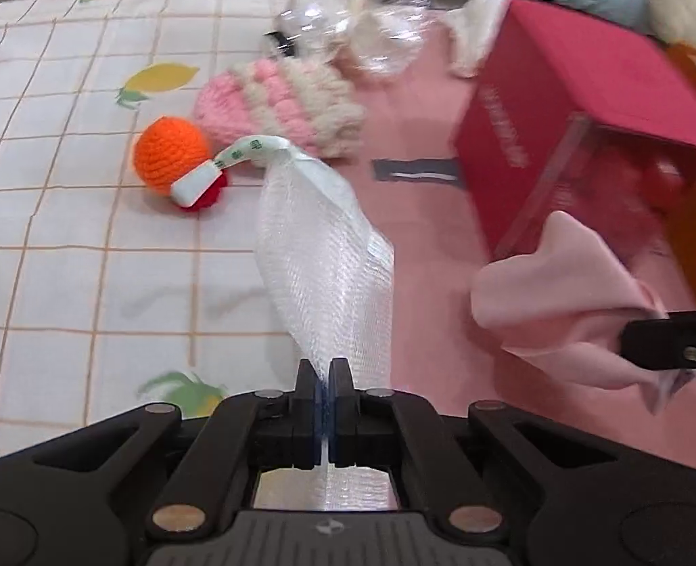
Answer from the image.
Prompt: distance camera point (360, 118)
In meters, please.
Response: 0.297 m

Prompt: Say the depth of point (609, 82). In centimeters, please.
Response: 21.4 cm

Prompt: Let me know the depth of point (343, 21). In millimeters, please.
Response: 332 mm

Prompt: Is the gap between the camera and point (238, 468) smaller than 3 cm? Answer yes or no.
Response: no

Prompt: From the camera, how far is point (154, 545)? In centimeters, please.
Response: 5.6 cm

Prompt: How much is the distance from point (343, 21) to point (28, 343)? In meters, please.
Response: 0.296 m

